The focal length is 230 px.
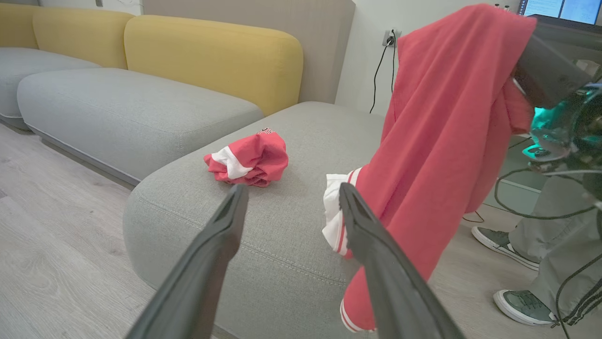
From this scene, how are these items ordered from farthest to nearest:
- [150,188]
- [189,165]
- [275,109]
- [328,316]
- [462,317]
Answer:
[275,109] → [462,317] → [189,165] → [150,188] → [328,316]

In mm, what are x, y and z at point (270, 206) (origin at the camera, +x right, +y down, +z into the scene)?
(-55, 87, 443)

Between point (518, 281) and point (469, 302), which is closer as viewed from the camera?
point (469, 302)

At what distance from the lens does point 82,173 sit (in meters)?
0.99

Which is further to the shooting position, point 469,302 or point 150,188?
point 469,302

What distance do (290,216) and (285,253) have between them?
6.9 centimetres

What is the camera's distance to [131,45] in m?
1.43

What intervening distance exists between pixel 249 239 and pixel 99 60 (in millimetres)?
1914

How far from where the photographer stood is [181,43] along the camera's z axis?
127.0 centimetres

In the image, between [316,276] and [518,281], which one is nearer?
[316,276]

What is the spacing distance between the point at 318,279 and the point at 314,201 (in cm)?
14.9

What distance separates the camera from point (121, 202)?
2.862 ft

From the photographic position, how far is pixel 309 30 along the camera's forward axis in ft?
4.12

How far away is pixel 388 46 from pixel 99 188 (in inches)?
63.21

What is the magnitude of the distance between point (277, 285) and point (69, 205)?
3.072 ft

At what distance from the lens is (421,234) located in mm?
188

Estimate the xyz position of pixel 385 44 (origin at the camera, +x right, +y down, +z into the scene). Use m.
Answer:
(0.504, -0.689, 1.332)

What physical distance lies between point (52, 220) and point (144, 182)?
0.60 metres

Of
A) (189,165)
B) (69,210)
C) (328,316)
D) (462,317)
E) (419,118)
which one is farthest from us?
(69,210)

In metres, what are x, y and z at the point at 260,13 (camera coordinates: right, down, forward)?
(-0.226, -0.864, 1.329)

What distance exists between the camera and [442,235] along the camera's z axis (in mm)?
185

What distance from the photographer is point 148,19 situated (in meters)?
1.37

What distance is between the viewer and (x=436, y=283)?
760 millimetres
